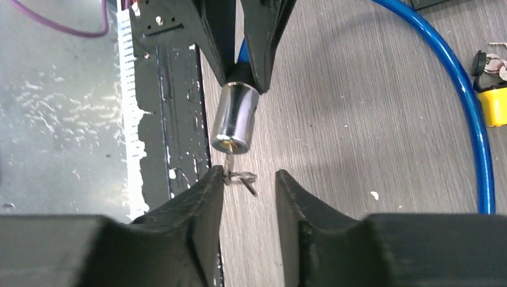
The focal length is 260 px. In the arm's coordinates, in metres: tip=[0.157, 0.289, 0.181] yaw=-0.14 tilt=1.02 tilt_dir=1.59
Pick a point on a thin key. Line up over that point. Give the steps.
Thin key: at (491, 43)
Spot straight below the gripper: (288, 174)
Error right in the picture ≈ 0.213 m
Error up in the picture ≈ 0.134 m
Picture right, in the arm's axes = (cos(yaw), sin(yaw)) = (cos(-0.14), sin(-0.14)) = (0.990, -0.140)
Picture up, in the arm's axes = (-sin(yaw), cos(yaw)) = (0.140, 0.990)
Move = error right × picture right + error up × picture up = 0.213 × (0.990, -0.140) + 0.134 × (0.140, 0.990) = (0.230, 0.103) m
Target = tip + move = (0.157, 0.289) + (0.230, 0.103) = (0.387, 0.392) m
Length of the move = √(0.230² + 0.103²) = 0.252 m
Already lined up (within 0.02 m)? 0.252 ≥ 0.02, so no
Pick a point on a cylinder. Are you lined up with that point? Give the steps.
Cylinder: at (235, 118)
Spot straight below the gripper: (288, 174)
Error right in the picture ≈ -0.007 m
Error up in the picture ≈ 0.031 m
Picture right, in the arm's axes = (cos(yaw), sin(yaw)) = (cos(-0.14), sin(-0.14)) = (0.990, -0.140)
Picture up, in the arm's axes = (-sin(yaw), cos(yaw)) = (0.140, 0.990)
Move = error right × picture right + error up × picture up = -0.007 × (0.990, -0.140) + 0.031 × (0.140, 0.990) = (-0.003, 0.032) m
Target = tip + move = (0.157, 0.289) + (-0.003, 0.032) = (0.154, 0.321) m
Length of the move = √((-0.003)² + 0.032²) = 0.032 m
Lined up (within 0.02 m)? 0.032 ≥ 0.02, so no
